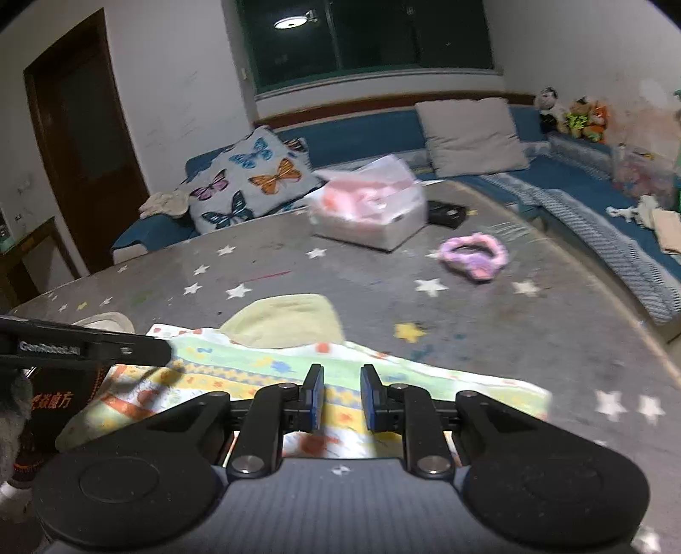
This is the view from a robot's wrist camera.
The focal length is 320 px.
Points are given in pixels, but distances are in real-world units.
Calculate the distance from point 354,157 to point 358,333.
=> About 63.3 inches, straight-line.
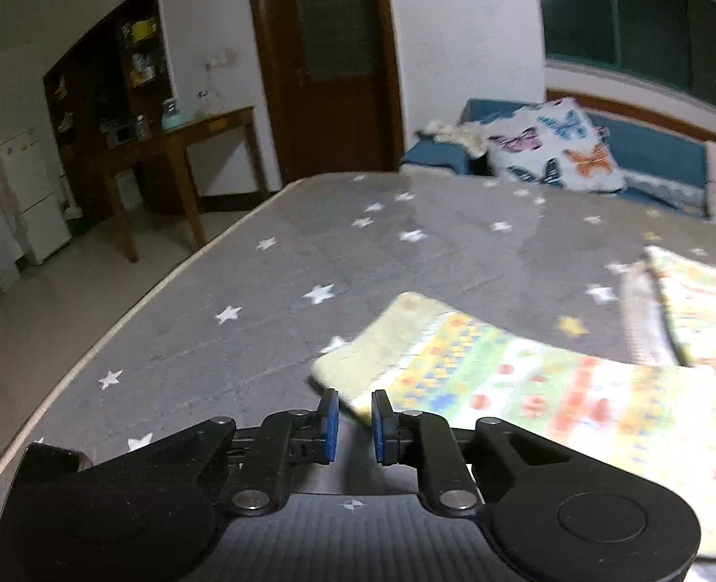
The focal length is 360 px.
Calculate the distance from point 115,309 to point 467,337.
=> About 77.2 inches, straight-line.
